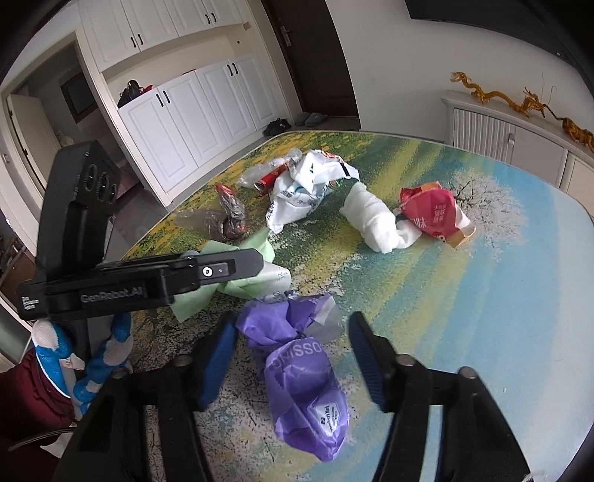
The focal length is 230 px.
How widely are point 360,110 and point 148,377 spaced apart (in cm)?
158.7

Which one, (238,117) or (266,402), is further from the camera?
(238,117)

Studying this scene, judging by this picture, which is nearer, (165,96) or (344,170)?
(344,170)

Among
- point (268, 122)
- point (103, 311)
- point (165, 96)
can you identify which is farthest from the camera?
point (268, 122)

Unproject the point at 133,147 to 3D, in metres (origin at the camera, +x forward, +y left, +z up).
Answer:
(1.252, 1.195, 0.835)

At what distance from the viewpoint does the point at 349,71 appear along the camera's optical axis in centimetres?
101.2

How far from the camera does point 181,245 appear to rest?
25.5 cm

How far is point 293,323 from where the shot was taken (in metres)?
0.105

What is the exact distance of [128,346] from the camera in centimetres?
12.6

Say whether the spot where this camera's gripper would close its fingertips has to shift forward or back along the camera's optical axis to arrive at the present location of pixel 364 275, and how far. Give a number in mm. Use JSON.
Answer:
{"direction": "forward", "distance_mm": 24}

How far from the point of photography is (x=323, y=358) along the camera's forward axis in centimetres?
9.1

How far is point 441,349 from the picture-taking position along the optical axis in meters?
0.102

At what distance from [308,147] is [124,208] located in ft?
9.488

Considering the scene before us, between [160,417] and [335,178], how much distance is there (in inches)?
8.09

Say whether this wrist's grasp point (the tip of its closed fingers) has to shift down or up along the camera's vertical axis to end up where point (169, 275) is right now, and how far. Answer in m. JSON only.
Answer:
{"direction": "up", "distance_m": 0.029}

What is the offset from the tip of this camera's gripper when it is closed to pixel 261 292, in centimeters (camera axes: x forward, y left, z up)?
(1.1, 2.1, 1.6)

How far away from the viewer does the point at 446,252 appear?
0.464 ft

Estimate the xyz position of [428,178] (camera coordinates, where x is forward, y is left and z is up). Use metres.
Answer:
(0.202, -0.144, 0.085)

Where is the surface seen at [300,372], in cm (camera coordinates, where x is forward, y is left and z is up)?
(8.4, -0.3, -4.6)

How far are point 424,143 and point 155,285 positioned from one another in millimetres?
344

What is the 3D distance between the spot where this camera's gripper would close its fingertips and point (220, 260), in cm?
5.6

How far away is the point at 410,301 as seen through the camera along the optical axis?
129 millimetres

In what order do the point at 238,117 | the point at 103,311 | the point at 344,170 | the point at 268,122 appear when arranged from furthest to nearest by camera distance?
the point at 268,122 > the point at 238,117 > the point at 344,170 > the point at 103,311

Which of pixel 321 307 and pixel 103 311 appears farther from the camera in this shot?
pixel 321 307

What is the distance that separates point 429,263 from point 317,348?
105mm

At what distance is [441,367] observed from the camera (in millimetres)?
96

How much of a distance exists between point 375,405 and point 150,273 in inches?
5.02
